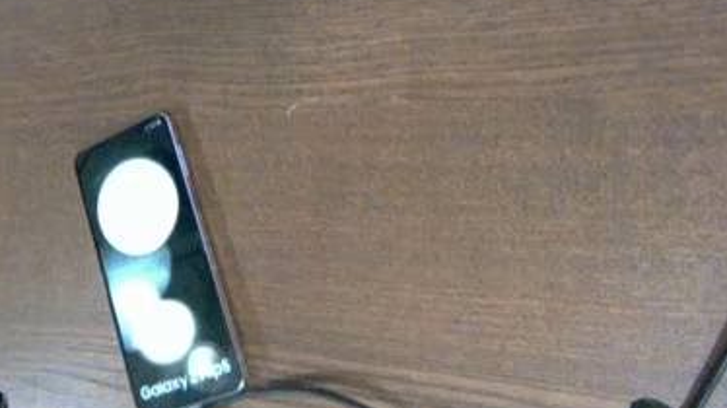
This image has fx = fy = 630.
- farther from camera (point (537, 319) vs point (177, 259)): point (177, 259)
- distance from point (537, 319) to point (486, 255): 3.8 centimeters
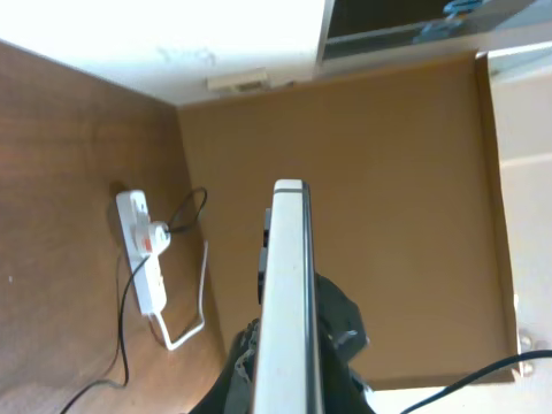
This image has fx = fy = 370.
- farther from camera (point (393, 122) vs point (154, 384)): point (393, 122)
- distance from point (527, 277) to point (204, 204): 253.9 centimeters
